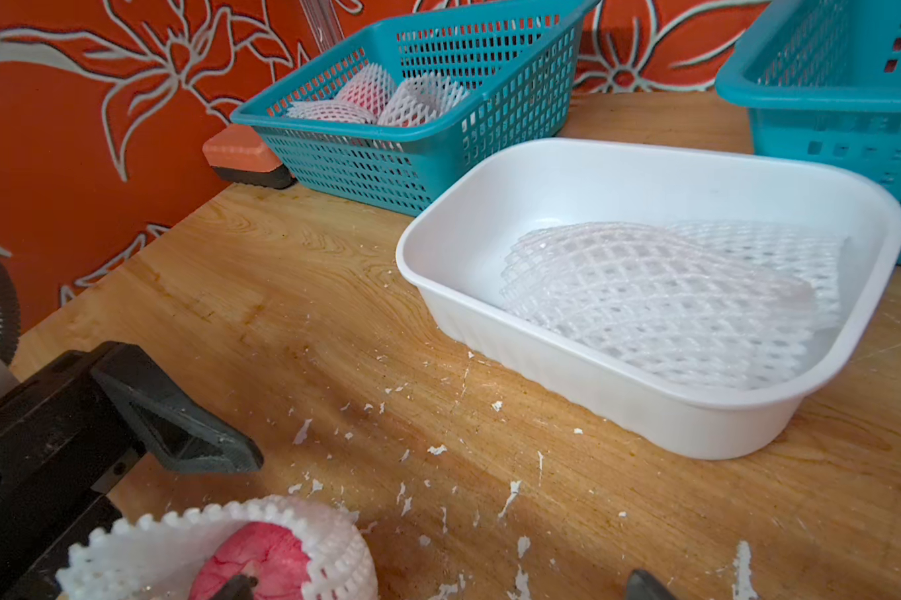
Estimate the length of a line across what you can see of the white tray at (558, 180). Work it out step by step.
Real size ≈ 16.8 cm
Opposite edges: (573, 401), (700, 150)
Size in the image = sqrt((700 - 573)^2 + (401 - 150)^2) = 281 px
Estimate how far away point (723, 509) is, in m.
0.20
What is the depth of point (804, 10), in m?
0.28
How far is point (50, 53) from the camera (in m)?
0.55
